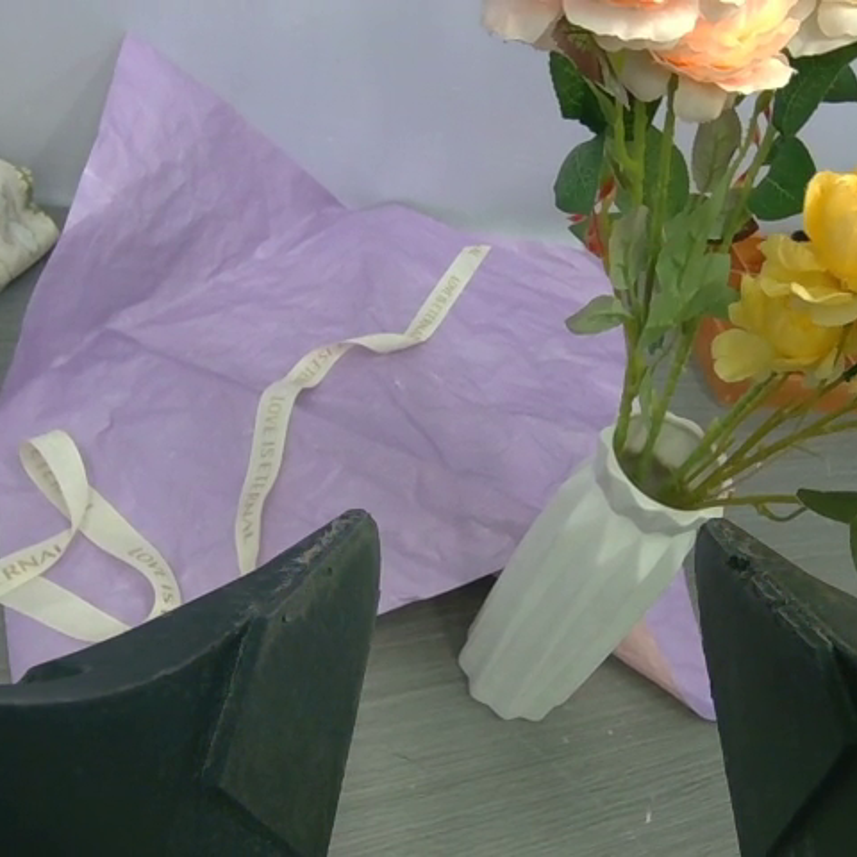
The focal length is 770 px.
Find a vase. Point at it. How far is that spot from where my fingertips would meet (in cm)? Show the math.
Where the fingertips would meet: pixel (533, 527), depth: about 14.9 cm
Vase: pixel (606, 543), depth: about 37.7 cm
Ahead = object depth - fingertip depth = 37.7 - 14.9 = 22.8 cm
Right of the fingertips: about 3.2 cm
Down from the fingertips: about 3.5 cm
Straight-line distance = sqrt(ahead^2 + right^2 + down^2) = sqrt(22.8^2 + 3.2^2 + 3.5^2) = 23.3 cm
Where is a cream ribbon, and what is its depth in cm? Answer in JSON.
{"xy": [13, 584], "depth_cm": 45.3}
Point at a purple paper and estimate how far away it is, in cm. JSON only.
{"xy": [216, 268], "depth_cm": 67.1}
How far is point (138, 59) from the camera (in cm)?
60.7
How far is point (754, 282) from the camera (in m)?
0.240
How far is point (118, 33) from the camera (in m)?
0.597
